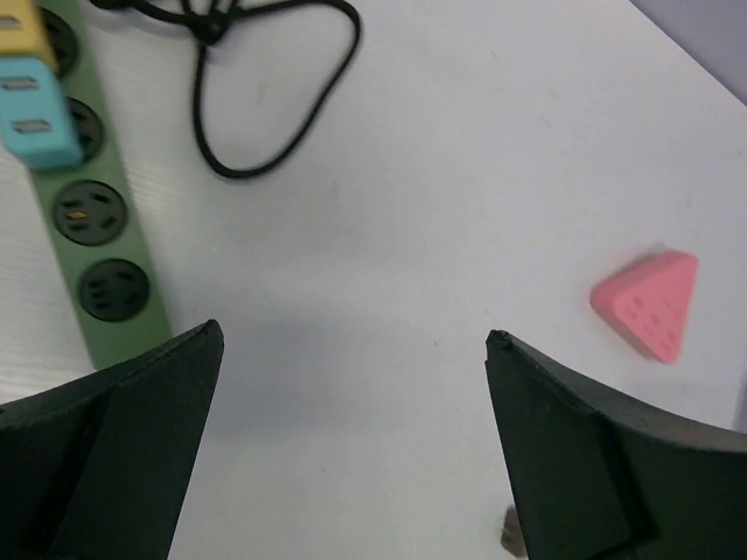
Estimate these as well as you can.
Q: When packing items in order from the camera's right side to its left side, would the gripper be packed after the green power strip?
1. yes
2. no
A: 2.
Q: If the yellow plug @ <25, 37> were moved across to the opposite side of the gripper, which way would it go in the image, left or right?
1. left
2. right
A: 2.
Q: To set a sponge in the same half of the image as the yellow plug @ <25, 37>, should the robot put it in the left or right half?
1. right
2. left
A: 2.
